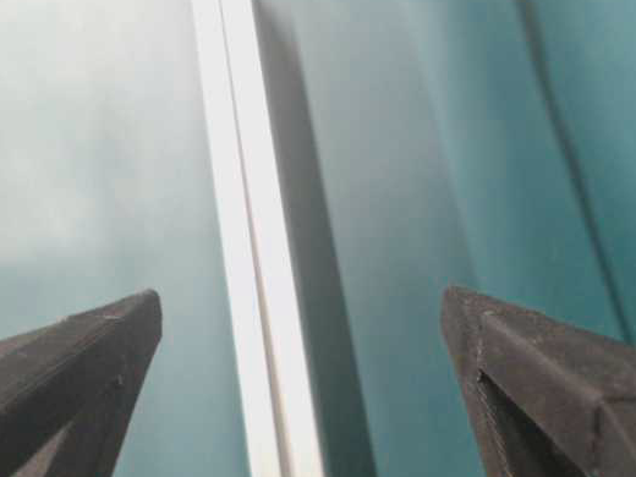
> How far is the spot at column 323, row 283 from where the picture was taken?
1: 23.6 in
2: 16.3 in
2
> For this image, determine the depth of the spot at column 335, row 235.
1: 16.8 in
2: 9.5 in
1
> Judging from the image, how far is the spot at column 248, row 273 from the spot at column 425, row 175?
1: 4.9 in
2: 9.3 in
1
> Is the spot at column 283, row 48 or is the spot at column 248, row 273 the farther one from the camera?
1: the spot at column 248, row 273
2: the spot at column 283, row 48
2
> How far from the camera would you say the spot at column 109, row 10 is?
1: 20.0 in
2: 6.2 in
3: 11.1 in
4: 3.4 in
1
